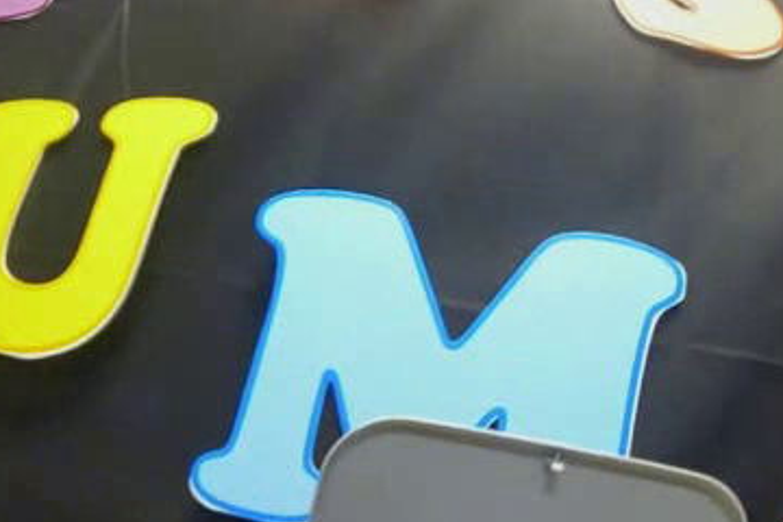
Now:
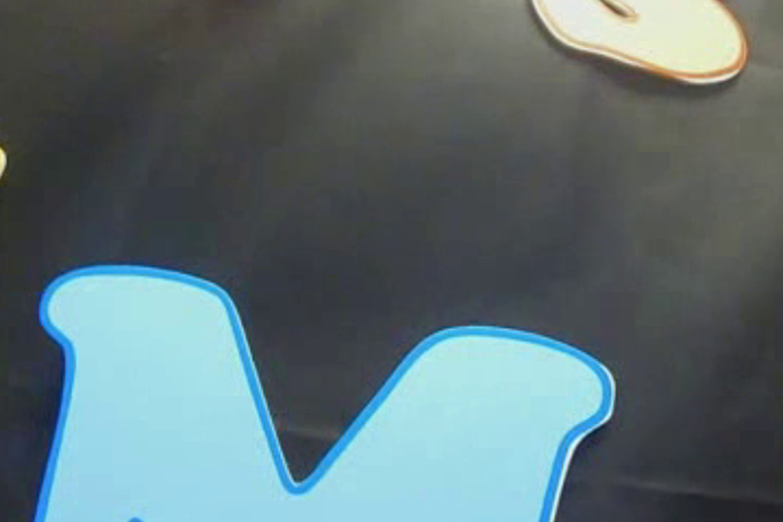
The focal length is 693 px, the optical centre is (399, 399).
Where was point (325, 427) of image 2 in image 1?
[472, 302]
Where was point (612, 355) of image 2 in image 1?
[684, 254]
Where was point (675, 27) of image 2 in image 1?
[728, 15]
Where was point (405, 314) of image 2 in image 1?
[530, 223]
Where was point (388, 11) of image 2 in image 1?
[505, 7]
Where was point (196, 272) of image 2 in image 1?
[377, 194]
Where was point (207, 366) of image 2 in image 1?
[387, 259]
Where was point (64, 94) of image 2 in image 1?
[253, 68]
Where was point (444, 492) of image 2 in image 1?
[562, 349]
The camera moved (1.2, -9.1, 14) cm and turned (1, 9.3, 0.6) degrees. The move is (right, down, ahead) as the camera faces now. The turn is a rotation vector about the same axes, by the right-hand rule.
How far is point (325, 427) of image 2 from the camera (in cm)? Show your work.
Match in image 1: (472, 302)
Lens distortion: too large to triangulate
Estimated depth ≈ 38.2 cm
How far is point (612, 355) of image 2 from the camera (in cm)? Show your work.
Match in image 1: (684, 254)
Lens distortion: too large to triangulate
Estimated depth ≈ 39.8 cm
